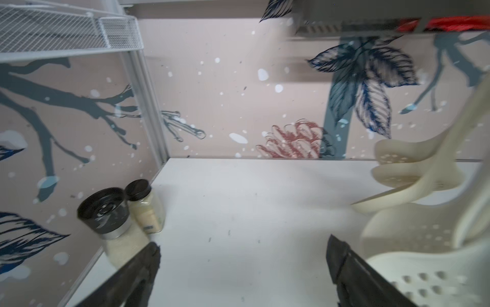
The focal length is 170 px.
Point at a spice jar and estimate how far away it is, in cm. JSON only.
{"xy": [147, 211], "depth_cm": 32.7}
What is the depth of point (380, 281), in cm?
6.5
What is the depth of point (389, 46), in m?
0.452
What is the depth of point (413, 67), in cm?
47.3
